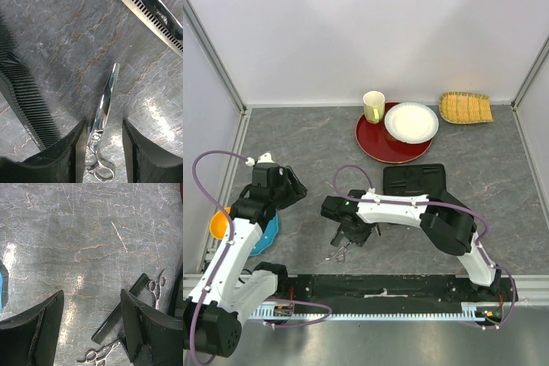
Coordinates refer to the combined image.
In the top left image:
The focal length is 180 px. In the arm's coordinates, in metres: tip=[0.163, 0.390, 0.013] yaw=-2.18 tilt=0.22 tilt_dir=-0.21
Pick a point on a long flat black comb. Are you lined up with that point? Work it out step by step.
Long flat black comb: at (6, 77)
Spot straight below the gripper: (105, 123)
Gap right in the image ≈ -0.068 m
Gap up in the image ≈ 0.044 m
Image right, in the arm's axes = (cos(yaw), sin(yaw)) = (cos(-2.18), sin(-2.18)) = (-0.572, -0.820)
Image up, in the arm's axes = (-sin(yaw), cos(yaw)) = (0.820, -0.572)
Move = gap right × image right + gap up × image up = -0.068 × (-0.572, -0.820) + 0.044 × (0.820, -0.572) = (0.075, 0.031) m
New position = tip + move = (0.163, 0.390) + (0.075, 0.031) = (0.238, 0.421) m
Length of the move = √(0.075² + 0.031²) = 0.081 m
Lined up (within 0.02 m)? 0.081 ≥ 0.02, so no
